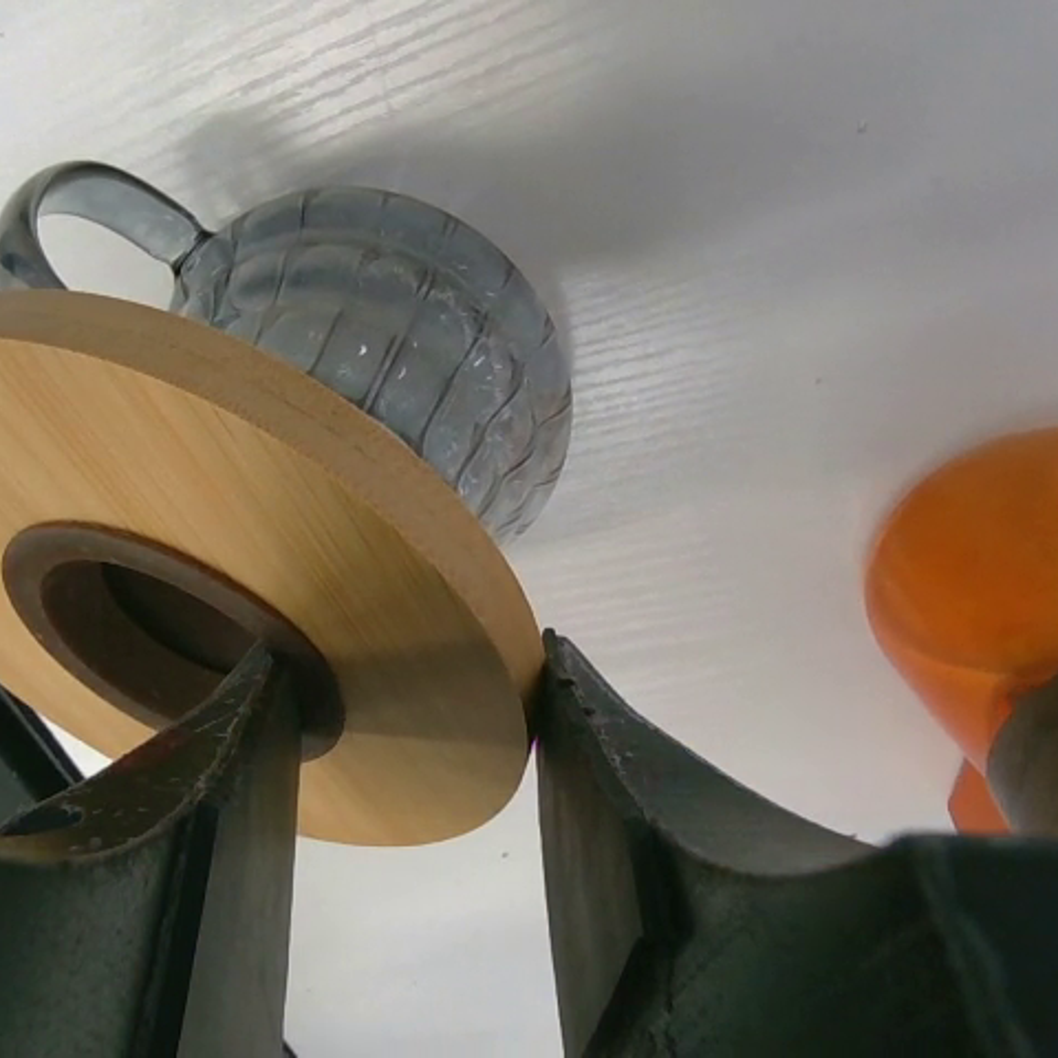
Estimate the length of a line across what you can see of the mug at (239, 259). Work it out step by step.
Actual size ≈ 13.0 cm
Edges: (57, 168), (569, 425)
Apparent size = √((569 − 57)² + (425 − 168)²) = 573 px
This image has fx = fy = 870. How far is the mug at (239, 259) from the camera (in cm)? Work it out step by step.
Depth = focal length × actual size / apparent size = 870 × 13.0 / 573 = 19.7 cm
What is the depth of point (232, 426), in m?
0.099
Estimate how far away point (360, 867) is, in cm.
36.0
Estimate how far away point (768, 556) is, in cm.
25.5
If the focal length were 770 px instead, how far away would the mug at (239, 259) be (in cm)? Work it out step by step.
Depth = focal length × actual size / apparent size = 770 × 13.0 / 573 = 17.5 cm
